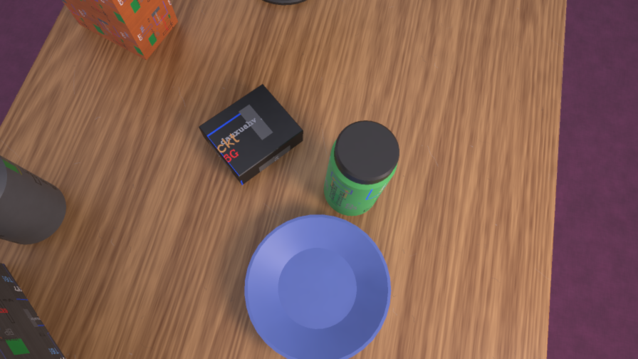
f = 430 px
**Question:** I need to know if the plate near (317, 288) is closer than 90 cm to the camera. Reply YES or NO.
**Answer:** YES

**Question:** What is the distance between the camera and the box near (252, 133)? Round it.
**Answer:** Roughly 46 cm from the viewpoint.

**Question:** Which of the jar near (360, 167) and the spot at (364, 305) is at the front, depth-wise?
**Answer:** Should be the jar near (360, 167).

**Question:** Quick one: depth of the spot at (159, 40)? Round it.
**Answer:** About 52 cm from the camera.

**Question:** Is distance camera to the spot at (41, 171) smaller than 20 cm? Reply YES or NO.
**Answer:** NO

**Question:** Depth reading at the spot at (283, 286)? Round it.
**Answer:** Close to 44 cm.

